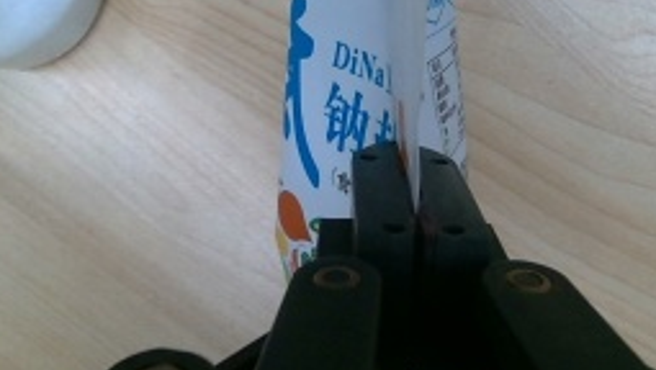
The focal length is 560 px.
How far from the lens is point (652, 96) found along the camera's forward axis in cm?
20.0

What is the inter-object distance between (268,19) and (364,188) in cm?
13.7

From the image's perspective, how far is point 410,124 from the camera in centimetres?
9.6

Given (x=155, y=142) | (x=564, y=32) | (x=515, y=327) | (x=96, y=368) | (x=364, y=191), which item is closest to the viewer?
(x=515, y=327)

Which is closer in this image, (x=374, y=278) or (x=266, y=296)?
(x=374, y=278)

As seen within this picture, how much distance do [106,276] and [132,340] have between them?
30 millimetres

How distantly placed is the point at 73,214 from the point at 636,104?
0.225 m

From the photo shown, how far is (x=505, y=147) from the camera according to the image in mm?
209

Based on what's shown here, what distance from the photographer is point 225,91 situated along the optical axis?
21.7 centimetres

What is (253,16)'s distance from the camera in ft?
0.693

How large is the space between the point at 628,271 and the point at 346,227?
0.166 meters

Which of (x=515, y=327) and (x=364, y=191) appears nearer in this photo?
(x=515, y=327)

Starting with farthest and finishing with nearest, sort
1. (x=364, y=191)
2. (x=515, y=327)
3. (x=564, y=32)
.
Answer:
1. (x=564, y=32)
2. (x=364, y=191)
3. (x=515, y=327)

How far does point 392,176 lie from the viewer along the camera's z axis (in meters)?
0.098

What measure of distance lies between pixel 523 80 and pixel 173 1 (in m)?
0.135

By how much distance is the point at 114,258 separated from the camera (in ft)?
0.769

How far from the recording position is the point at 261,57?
0.214 m

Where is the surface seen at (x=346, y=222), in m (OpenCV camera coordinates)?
(0.003, 0.006, 0.095)

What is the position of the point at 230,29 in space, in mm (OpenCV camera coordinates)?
(-37, -59, 213)

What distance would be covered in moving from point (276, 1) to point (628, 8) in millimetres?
129

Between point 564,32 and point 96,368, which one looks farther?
point 96,368

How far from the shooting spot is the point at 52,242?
0.236m

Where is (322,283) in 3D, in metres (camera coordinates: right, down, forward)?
(-0.001, 0.013, 0.072)
